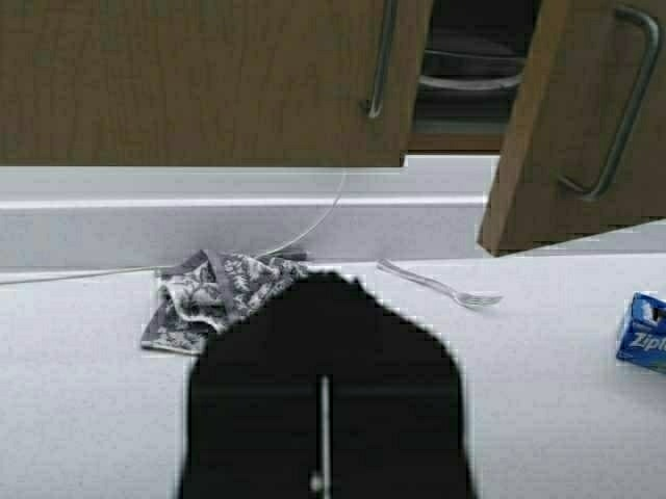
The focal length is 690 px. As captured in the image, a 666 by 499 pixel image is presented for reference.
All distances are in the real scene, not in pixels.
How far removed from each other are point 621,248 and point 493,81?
2.005ft

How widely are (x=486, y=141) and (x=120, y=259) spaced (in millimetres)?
520

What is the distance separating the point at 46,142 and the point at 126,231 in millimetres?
405

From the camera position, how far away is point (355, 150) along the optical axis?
49.8 centimetres

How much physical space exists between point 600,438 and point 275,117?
1.632ft

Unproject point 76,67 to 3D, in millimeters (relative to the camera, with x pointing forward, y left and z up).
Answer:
(428, 158, 124)

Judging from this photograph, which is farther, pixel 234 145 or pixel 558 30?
pixel 234 145

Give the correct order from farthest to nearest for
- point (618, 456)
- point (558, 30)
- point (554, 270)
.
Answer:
point (554, 270), point (618, 456), point (558, 30)

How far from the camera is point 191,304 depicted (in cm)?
78.6

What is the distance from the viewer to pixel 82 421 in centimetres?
67.6

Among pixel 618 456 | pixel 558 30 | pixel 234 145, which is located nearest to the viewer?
pixel 558 30

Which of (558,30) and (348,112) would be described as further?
(348,112)

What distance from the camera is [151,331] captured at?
2.572ft

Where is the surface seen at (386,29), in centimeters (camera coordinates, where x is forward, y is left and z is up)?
(42.9, -3.3, 14.7)

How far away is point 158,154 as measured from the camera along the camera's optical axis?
47.0 centimetres

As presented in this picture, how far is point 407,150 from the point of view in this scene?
513 millimetres

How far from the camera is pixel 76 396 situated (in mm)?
702

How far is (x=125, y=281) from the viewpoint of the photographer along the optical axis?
34.11 inches

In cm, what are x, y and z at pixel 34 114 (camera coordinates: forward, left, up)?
(43.9, 18.8, 9.7)

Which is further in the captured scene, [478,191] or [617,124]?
[478,191]

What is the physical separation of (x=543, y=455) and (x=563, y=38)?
476 millimetres

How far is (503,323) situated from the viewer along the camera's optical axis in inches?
34.38

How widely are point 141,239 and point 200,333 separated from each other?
16.1 cm
